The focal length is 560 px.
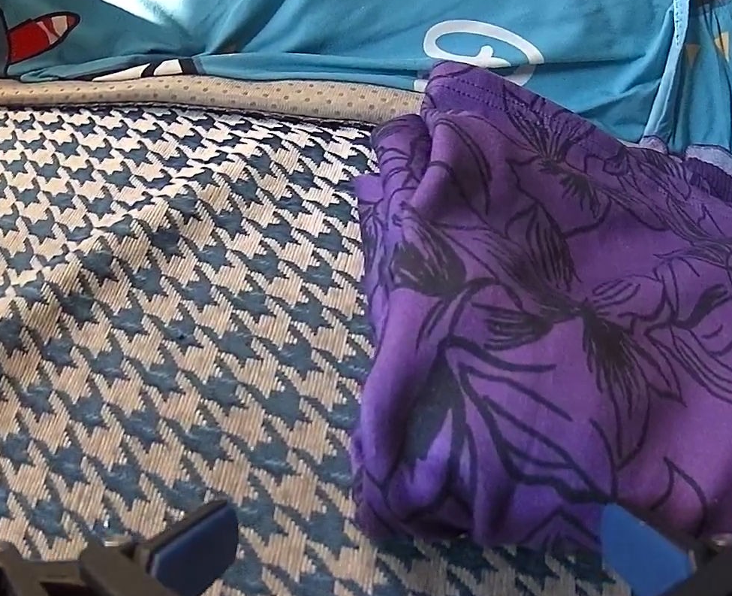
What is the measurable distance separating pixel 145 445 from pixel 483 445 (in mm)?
120

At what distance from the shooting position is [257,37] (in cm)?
34.7

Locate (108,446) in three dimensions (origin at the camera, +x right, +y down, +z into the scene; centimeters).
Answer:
(-9.4, 5.0, 18.2)

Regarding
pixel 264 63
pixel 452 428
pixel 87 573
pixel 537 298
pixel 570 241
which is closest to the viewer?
pixel 87 573

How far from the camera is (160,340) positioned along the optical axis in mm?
216

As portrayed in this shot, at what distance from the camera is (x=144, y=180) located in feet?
0.913

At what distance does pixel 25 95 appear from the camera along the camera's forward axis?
0.315 metres

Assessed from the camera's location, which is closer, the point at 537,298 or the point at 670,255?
the point at 537,298

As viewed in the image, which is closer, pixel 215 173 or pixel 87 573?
pixel 87 573

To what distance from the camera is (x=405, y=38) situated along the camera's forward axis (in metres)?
0.342

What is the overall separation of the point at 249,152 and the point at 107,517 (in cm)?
19.9

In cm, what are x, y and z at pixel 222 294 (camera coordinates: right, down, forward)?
(-6.1, -0.2, 23.5)

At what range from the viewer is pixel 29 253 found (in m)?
0.236

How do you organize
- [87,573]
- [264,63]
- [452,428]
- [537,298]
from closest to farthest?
[87,573]
[452,428]
[537,298]
[264,63]

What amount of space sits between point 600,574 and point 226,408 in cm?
15.4

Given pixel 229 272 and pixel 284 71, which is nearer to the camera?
pixel 229 272

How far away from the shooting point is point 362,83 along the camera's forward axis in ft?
1.111

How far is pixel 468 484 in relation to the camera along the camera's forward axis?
0.449 ft

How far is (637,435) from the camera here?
14.7cm

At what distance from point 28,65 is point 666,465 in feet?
1.523

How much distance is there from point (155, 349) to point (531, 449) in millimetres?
149

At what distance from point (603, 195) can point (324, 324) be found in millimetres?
140

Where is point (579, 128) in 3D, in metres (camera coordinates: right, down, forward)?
(0.109, -0.092, 0.269)
